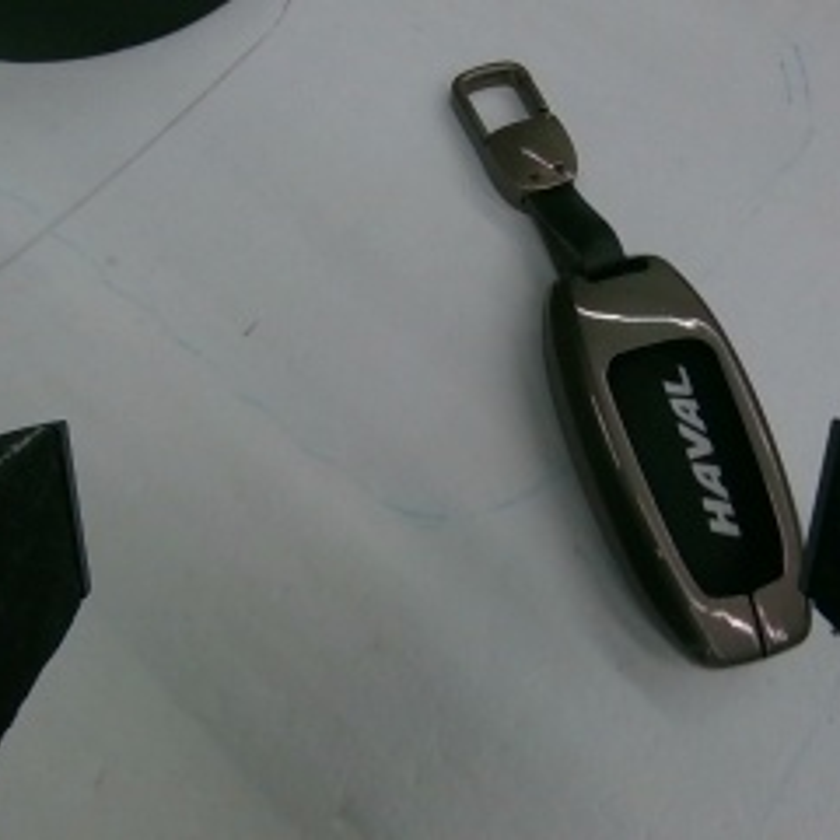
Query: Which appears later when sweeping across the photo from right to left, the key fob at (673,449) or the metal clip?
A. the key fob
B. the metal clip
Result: B
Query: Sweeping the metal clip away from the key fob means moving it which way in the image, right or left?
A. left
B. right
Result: A
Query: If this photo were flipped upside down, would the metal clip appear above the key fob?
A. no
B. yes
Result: A
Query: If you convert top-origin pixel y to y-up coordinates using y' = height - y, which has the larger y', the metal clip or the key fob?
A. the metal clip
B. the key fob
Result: A
